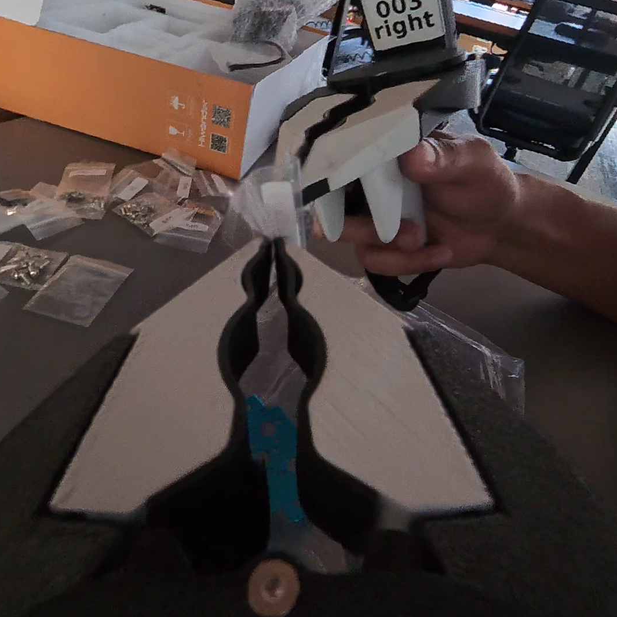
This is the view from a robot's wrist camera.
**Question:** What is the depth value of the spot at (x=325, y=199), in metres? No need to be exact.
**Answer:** It's about 0.20 metres away.

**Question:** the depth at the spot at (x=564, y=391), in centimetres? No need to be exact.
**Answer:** The depth is 32 centimetres.

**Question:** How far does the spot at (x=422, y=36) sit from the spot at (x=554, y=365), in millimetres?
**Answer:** My estimate is 231 millimetres.

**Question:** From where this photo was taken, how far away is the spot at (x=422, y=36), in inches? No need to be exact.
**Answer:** 10 inches or so.

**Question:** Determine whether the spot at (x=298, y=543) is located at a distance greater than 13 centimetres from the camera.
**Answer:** yes

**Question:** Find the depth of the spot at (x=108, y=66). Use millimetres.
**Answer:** I'd estimate 387 millimetres.

